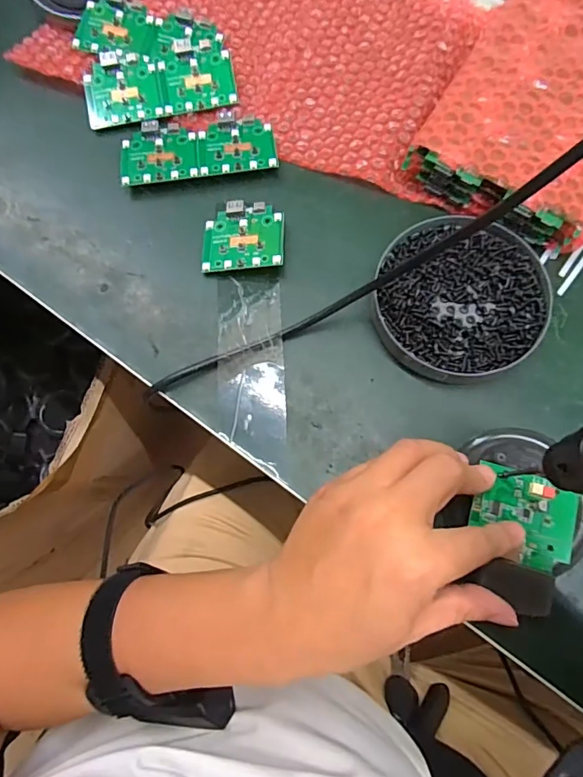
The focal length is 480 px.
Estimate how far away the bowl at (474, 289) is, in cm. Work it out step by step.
Endpoints: (372, 298), (553, 298)
True size: about 12.3 cm
Size in pixels = 553 - 372 = 181 px
Distance = focal length * true size / size in pixels = 480 * 12.3 / 181 = 32.6 cm
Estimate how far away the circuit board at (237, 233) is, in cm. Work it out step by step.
Endpoints: (202, 238), (284, 238)
True size: about 5.9 cm
Size in pixels = 284 - 202 = 82 px
Distance = focal length * true size / size in pixels = 480 * 5.9 / 82 = 34.5 cm
